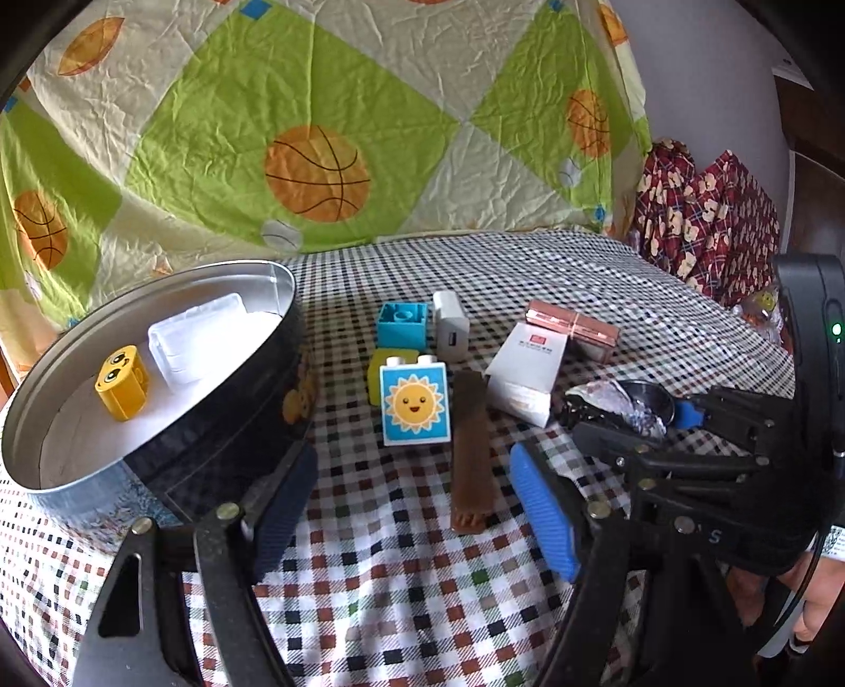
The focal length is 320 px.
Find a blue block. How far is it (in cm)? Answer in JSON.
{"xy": [400, 327], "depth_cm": 20.4}
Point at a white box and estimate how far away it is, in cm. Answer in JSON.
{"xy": [523, 368], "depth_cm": 18.7}
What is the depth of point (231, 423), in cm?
11.9
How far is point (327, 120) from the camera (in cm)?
35.6
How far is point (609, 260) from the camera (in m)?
0.482
